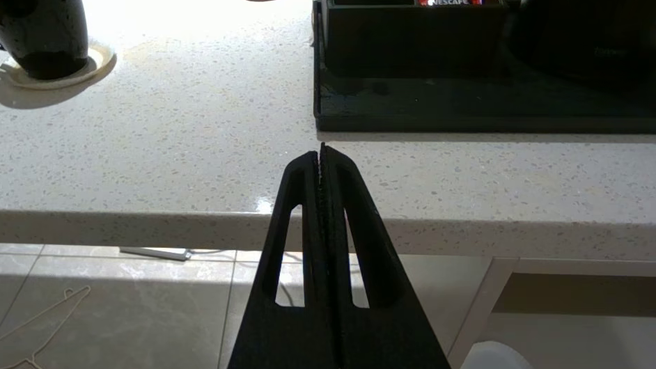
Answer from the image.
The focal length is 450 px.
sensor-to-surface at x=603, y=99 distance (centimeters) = 40.2
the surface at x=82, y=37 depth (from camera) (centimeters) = 42.3
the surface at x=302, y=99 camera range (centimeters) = 39.9
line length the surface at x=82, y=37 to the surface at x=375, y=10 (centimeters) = 28.5
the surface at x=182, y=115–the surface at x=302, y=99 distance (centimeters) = 10.6
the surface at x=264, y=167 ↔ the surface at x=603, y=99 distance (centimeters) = 29.4
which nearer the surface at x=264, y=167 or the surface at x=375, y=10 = surface at x=264, y=167
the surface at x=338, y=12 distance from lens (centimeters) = 39.2
